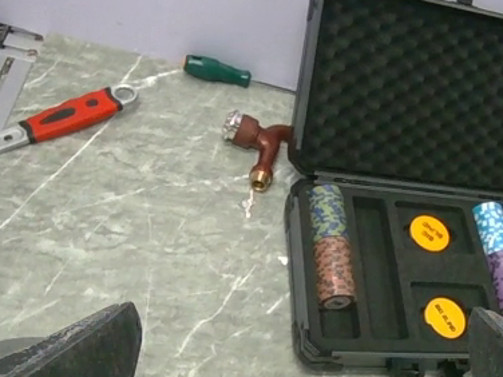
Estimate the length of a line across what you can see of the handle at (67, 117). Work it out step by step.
Real span: about 13.1 cm
Opposite edges: (26, 132), (136, 93)
Span in pixels = sqrt((136 - 26)^2 + (132 - 93)^2) = 117 px
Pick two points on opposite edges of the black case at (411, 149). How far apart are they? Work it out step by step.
Real span: about 41.3 cm
Opposite edges: (351, 370), (452, 2)
Span in pixels = sqrt((452 - 351)^2 + (370 - 2)^2) = 382 px
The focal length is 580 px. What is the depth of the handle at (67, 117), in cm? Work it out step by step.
Distance = focal length * real span / span in pixels = 580 * 13.1 / 117 = 64.9 cm
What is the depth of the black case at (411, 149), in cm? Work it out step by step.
Distance = focal length * real span / span in pixels = 580 * 41.3 / 382 = 62.7 cm
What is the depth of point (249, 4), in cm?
68.9
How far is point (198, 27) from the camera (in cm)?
71.5
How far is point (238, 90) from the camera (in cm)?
76.3
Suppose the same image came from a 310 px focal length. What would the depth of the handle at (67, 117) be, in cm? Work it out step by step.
Distance = focal length * real span / span in pixels = 310 * 13.1 / 117 = 34.7 cm
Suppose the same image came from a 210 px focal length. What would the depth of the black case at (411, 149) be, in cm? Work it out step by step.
Distance = focal length * real span / span in pixels = 210 * 41.3 / 382 = 22.7 cm
